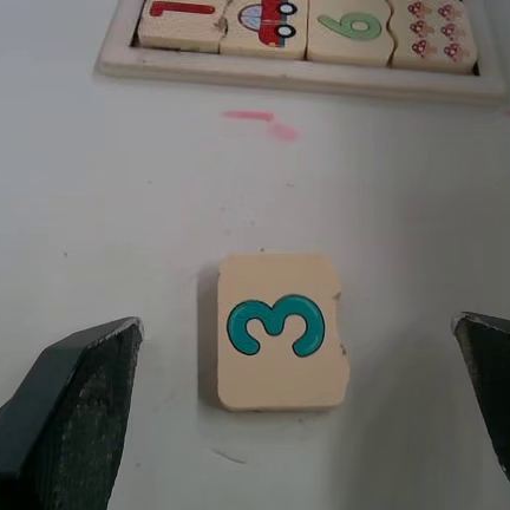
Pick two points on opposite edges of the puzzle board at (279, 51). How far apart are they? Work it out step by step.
Actual size ≈ 13.1 cm
Opposite edges: (100, 51), (496, 51)
Size in pixels = 496 - 100 = 396 px
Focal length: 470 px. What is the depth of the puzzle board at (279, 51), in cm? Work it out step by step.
Depth = focal length × actual size / size in pixels = 470 × 13.1 / 396 = 15.5 cm
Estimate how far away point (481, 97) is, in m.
0.145
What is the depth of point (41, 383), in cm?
6.7
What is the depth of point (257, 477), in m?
0.091
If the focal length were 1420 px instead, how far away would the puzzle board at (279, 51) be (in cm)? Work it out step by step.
Depth = focal length × actual size / size in pixels = 1420 × 13.1 / 396 = 47.0 cm
